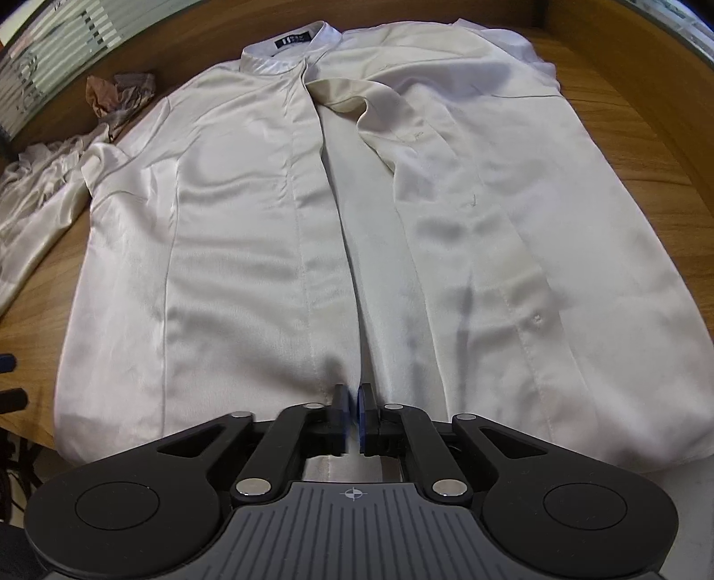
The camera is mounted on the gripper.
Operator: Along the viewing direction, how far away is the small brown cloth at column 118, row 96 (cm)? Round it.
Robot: 40 centimetres
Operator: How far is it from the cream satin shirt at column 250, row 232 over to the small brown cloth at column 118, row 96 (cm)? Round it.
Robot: 52 centimetres
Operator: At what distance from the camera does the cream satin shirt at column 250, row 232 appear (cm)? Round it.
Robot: 23 centimetres
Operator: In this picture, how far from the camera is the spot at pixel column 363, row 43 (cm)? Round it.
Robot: 33 centimetres
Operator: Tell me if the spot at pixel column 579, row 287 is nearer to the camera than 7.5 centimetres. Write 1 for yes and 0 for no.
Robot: 0
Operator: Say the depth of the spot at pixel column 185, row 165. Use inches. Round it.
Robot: 11 inches
